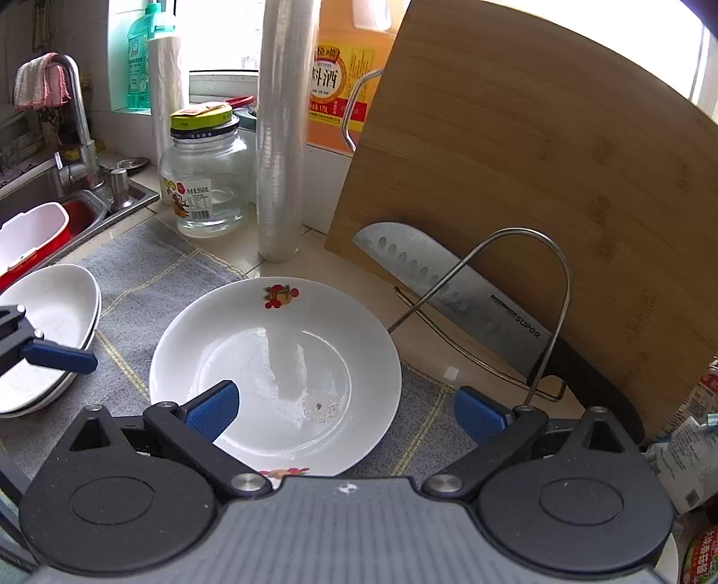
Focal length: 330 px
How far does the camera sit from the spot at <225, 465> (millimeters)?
Roughly 60 millimetres from the viewpoint.

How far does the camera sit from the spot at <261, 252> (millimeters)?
Roughly 362 millimetres from the viewpoint.

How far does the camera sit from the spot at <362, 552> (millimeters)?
Roughly 39 millimetres from the viewpoint.

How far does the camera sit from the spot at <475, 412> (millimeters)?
Roughly 110 millimetres from the viewpoint.

